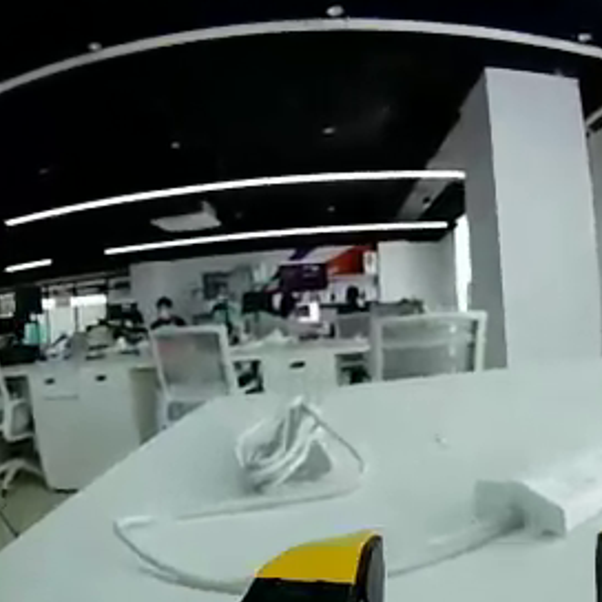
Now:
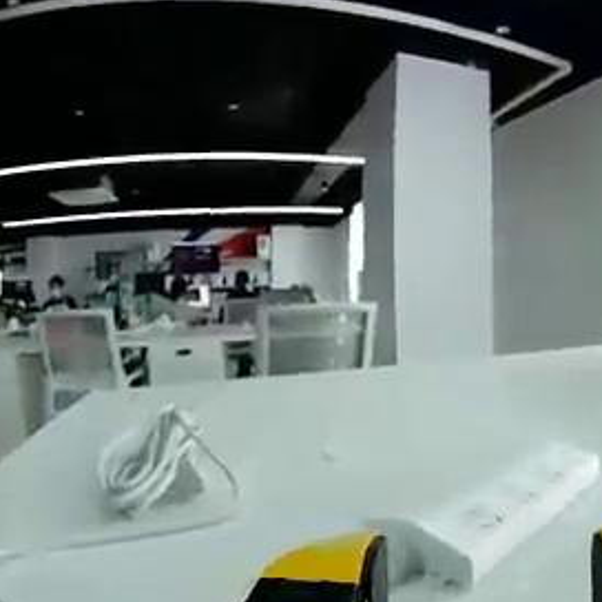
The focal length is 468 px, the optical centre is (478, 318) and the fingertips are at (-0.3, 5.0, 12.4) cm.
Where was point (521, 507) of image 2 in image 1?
out of view
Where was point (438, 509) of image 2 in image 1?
[543, 472]
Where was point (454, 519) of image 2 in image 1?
[556, 480]
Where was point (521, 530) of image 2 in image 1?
out of view
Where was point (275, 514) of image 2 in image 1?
[393, 487]
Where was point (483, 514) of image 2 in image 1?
[580, 477]
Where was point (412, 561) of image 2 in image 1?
[515, 517]
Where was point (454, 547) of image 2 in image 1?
[553, 503]
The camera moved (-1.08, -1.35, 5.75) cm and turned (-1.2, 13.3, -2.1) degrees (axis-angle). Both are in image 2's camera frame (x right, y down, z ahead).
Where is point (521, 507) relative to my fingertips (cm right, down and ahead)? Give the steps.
Same point in image 1: out of view, so can't triangulate
Depth ≈ 30.0 cm
Right of the camera ≈ 2.9 cm
Down from the camera ≈ 12.9 cm
From the fingertips = (right, down, depth) - fingertips = (2.9, 12.9, 30.0) - (-0.3, 5.0, 12.4) = (3.2, 7.9, 17.6) cm
Would closing now pinch that exact spot? no
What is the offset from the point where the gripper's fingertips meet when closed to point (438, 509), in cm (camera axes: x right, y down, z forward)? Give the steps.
Same point in image 1: (543, 472)
Lens distortion: too large to triangulate
Depth ≈ 27.8 cm
Right of the camera ≈ -2.5 cm
Down from the camera ≈ 12.1 cm
From the fingertips = (right, down, depth) - fingertips = (-2.5, 12.1, 27.8) - (-0.3, 5.0, 12.4) = (-2.2, 7.1, 15.4) cm
Would closing now pinch that exact spot? no
